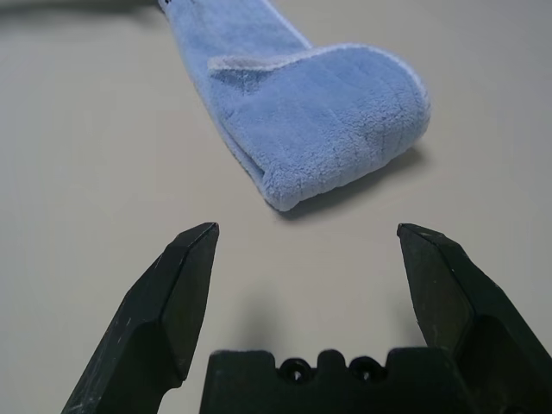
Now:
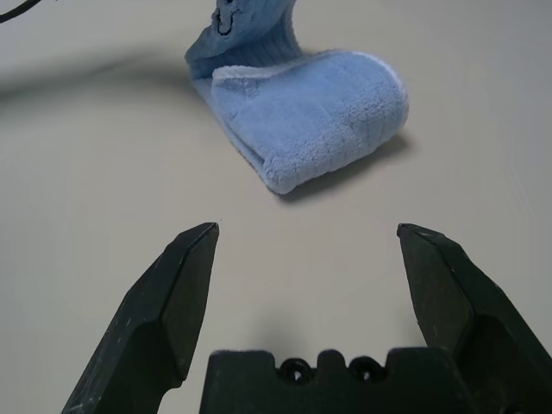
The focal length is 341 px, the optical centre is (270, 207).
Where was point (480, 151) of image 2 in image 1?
hidden
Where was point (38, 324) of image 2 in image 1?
out of view
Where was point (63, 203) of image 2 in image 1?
[14, 128]
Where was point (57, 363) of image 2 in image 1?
out of view
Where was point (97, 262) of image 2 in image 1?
[41, 177]
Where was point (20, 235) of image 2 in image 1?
out of view
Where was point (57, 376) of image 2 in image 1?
out of view
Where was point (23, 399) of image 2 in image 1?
out of view
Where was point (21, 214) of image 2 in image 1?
out of view
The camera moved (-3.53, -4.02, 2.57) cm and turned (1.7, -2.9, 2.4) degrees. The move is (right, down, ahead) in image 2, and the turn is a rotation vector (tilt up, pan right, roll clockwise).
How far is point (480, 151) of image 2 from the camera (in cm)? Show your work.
Match in image 1: hidden, so can't triangulate
Estimated depth ≈ 28.6 cm
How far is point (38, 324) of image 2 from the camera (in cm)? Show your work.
Match in image 1: out of view, so can't triangulate
Estimated depth ≈ 18.0 cm
